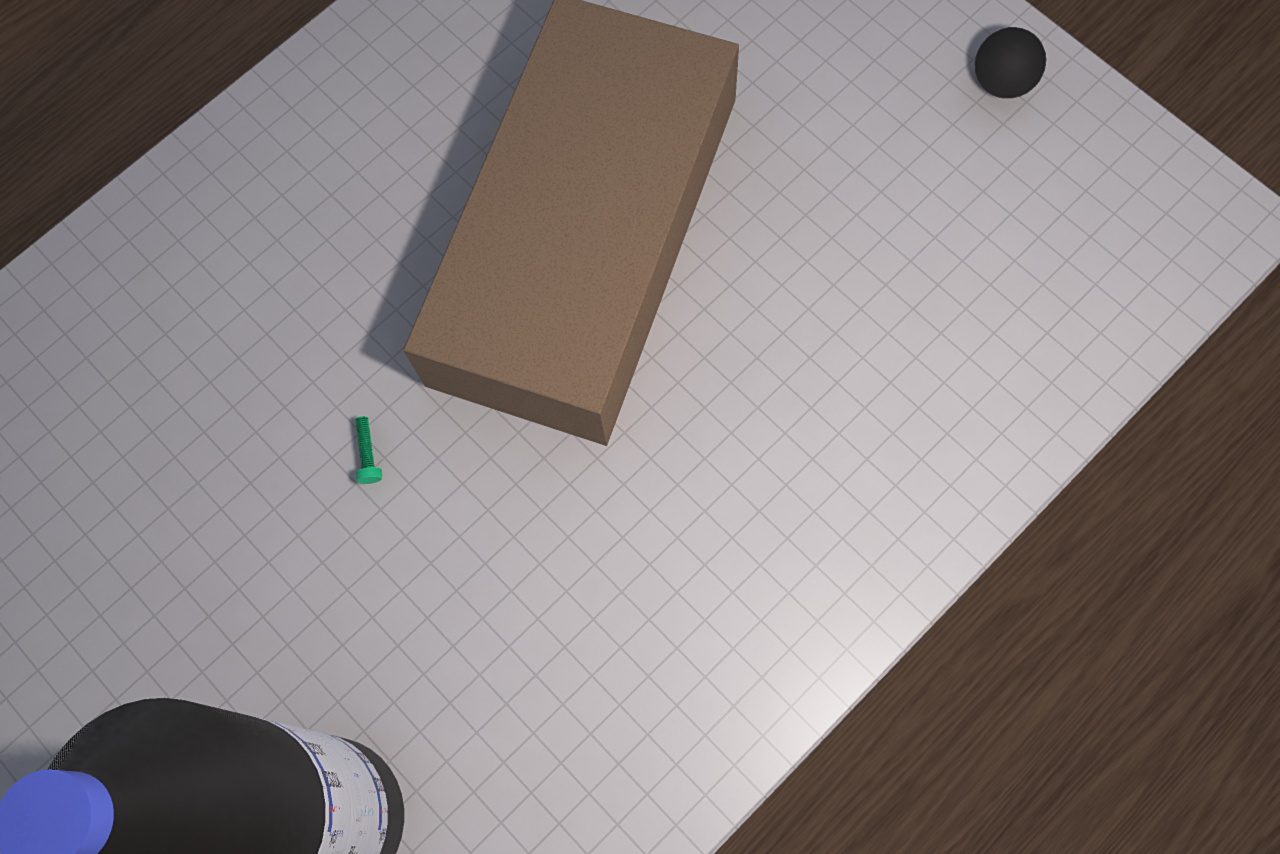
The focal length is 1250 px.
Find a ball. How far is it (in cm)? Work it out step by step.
Position in the image: (1010, 62)
Edges: (1010, 27), (1010, 98)
Span in pixels = 98 - 27 = 71 px
Physical span: about 4.2 cm
Depth = focal length * physical span / span in pixels = 1250 * 4.2 / 71 = 73.9 cm
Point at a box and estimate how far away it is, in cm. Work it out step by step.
Position in the image: (576, 219)
Edges: (500, 411), (646, 18)
Span in pixels = sqrt((646 - 500)^2 + (411 - 18)^2) = 419 px
Physical span: about 25.1 cm
Depth = focal length * physical span / span in pixels = 1250 * 25.1 / 419 = 74.9 cm
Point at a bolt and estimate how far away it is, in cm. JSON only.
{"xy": [366, 454], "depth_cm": 73.0}
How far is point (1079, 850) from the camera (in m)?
1.369
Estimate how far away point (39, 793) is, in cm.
38.6
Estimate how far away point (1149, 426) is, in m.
1.510
